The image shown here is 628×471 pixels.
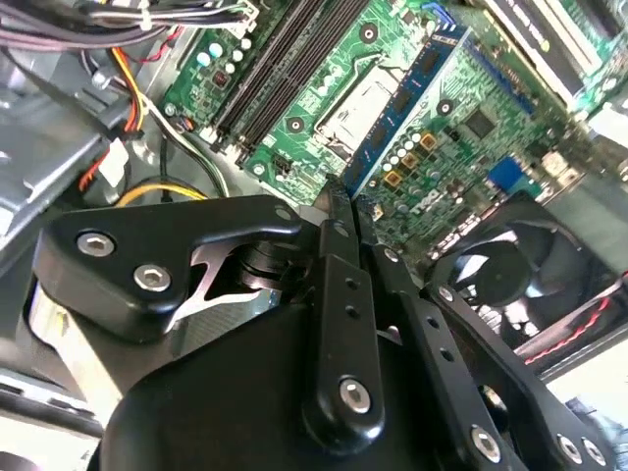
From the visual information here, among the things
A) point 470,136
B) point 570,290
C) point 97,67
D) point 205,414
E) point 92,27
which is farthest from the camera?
point 470,136

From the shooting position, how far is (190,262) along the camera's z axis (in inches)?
3.19

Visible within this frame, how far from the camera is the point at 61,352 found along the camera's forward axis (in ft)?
0.241

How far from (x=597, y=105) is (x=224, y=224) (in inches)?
11.85

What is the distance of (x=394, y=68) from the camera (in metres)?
0.252

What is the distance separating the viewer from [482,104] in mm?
271

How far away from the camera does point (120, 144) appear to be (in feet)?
0.663

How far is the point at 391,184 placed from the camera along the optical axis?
11.90 inches

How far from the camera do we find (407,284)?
11.3 cm

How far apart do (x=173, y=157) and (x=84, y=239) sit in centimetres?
23.4

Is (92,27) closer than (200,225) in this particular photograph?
No

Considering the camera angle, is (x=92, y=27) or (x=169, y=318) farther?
(x=92, y=27)

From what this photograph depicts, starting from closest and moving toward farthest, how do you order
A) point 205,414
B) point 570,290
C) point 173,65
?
point 205,414 < point 570,290 < point 173,65

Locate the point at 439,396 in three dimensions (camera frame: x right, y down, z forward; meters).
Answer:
(0.023, 0.030, 0.071)

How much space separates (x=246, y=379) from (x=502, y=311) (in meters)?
0.204

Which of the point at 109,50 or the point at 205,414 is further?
the point at 109,50

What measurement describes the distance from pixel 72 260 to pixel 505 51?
0.214 metres

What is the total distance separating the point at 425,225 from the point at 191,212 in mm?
263

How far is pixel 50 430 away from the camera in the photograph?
0.190 metres

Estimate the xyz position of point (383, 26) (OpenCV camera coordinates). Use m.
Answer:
(0.044, -0.129, 0.240)

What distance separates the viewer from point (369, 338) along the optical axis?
7.8 cm

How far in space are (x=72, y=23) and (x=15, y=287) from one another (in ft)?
0.478

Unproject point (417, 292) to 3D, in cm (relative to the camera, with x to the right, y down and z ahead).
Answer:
(3.0, 1.7, 11.2)
